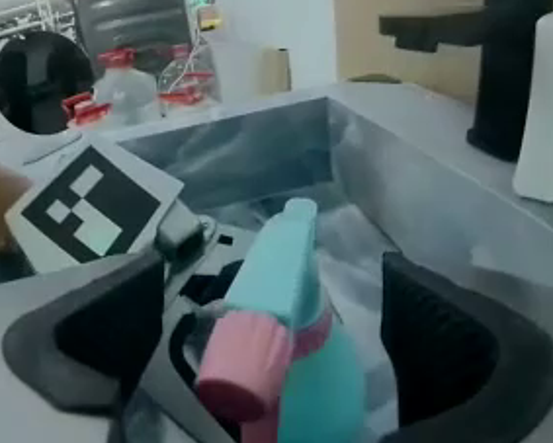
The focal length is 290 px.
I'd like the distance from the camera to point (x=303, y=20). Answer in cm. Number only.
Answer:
65.9
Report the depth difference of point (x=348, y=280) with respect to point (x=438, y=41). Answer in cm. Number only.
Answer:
19.2
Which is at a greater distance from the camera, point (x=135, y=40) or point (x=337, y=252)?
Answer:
point (x=135, y=40)
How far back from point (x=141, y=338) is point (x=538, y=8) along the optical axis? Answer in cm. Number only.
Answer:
3.1
